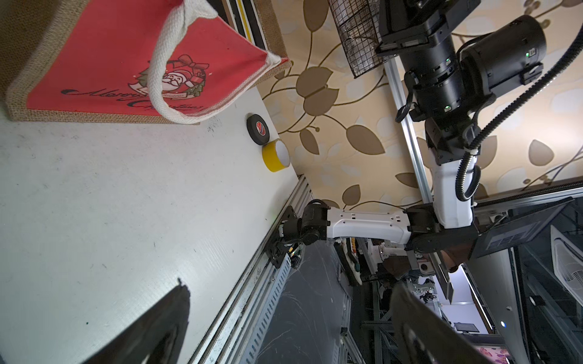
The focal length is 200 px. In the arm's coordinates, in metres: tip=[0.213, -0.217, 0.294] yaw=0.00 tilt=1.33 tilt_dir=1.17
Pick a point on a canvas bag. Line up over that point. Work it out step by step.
Canvas bag: at (112, 46)
Where the gripper would land: (72, 322)
Gap right in the image ~ -0.111 m (as if seen from straight overhead; perspective puts the point's pixel right of the landing spot)
Gap up in the image ~ 0.196 m
Image right, in the arm's axes = (cos(yaw), sin(yaw)) = (cos(0.00), sin(0.00)) = (1.000, 0.000)
Image up, in the arm's axes = (-sin(yaw), cos(yaw)) = (0.000, 1.000)
Move = gap right * image right + gap up * image up = -0.111 * (1.000, 0.000) + 0.196 * (0.000, 1.000) = (-0.111, 0.196) m
Target = tip + move = (0.213, -0.217) + (-0.111, 0.196) = (0.102, -0.021) m
Distance to move = sqrt((-0.111)**2 + 0.196**2) = 0.225 m
Already lined up (within 0.02 m)? 0.225 >= 0.02, so no
